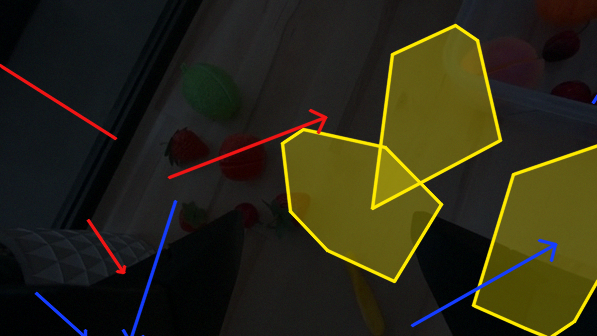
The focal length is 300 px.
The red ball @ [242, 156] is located 17 cm from the end effector's fingertips.
